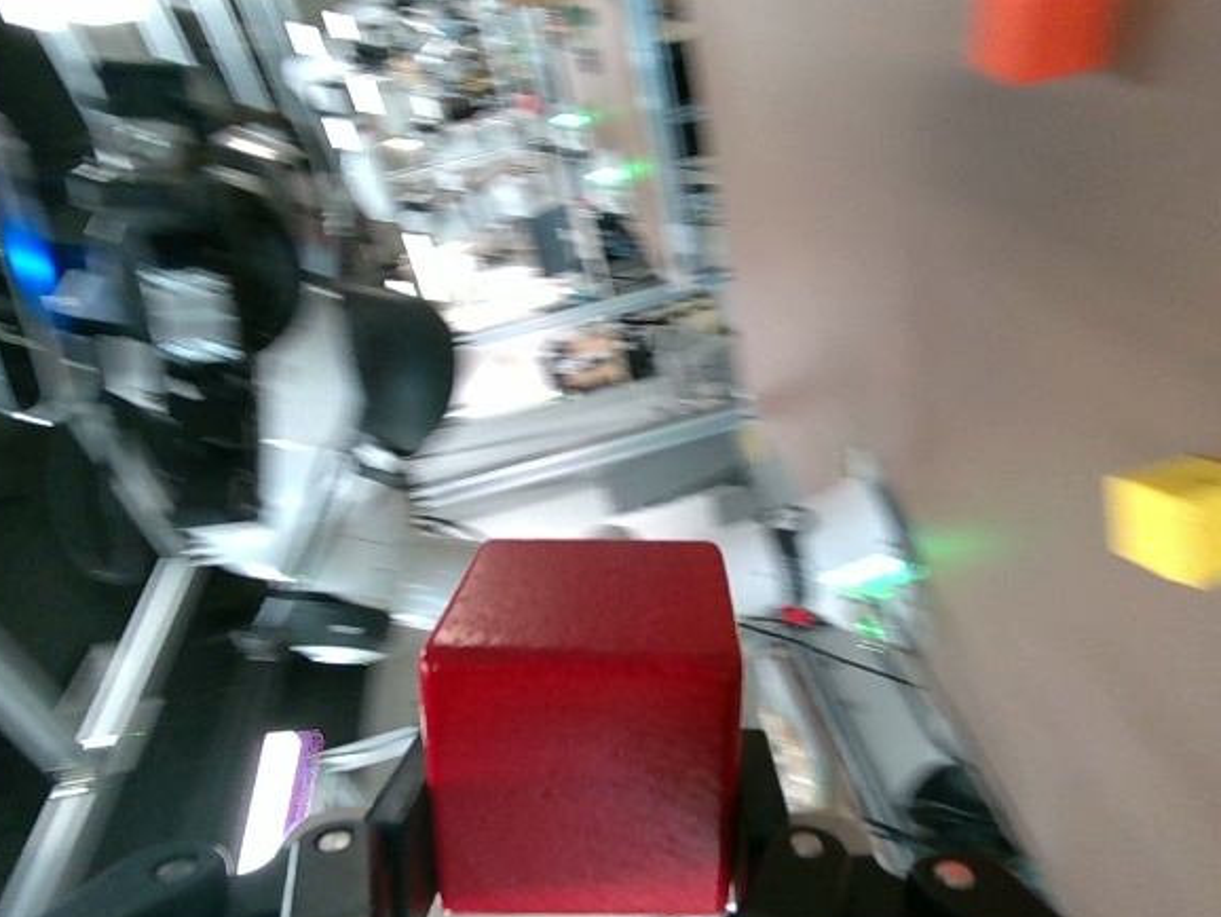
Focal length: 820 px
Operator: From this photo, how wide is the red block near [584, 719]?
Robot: 1.9 inches.
